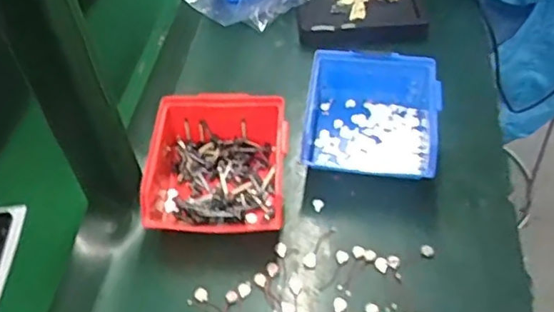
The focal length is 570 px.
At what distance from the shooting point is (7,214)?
55.2 centimetres

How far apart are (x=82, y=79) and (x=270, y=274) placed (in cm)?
22.5

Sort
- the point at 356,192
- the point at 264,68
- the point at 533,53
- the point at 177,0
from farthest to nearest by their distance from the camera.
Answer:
the point at 533,53 > the point at 177,0 > the point at 264,68 > the point at 356,192

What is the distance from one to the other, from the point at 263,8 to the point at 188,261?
0.359 meters

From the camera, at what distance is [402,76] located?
22.90 inches

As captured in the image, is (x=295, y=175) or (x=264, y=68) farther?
(x=264, y=68)

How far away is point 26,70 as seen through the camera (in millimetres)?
407

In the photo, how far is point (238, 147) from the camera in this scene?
1.898 feet

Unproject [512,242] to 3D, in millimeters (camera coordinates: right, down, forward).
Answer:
(202, 73, 504)

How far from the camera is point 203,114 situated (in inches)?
21.99

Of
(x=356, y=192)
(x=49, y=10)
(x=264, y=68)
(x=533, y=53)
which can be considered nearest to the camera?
(x=49, y=10)

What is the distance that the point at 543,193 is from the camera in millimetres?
1303

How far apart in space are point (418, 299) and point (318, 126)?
8.22 inches

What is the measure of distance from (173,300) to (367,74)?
0.969 ft

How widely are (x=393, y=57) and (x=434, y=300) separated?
236 mm

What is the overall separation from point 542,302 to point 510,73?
493mm

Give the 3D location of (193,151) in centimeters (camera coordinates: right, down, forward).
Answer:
(-8.4, -0.5, 57.1)

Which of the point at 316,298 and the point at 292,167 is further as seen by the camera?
the point at 292,167

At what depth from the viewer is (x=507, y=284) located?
479 mm

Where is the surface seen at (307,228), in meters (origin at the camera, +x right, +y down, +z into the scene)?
(0.027, 0.066, 0.529)

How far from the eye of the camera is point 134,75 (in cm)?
70.4

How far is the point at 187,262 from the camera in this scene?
509 mm

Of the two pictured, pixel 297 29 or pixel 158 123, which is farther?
pixel 297 29
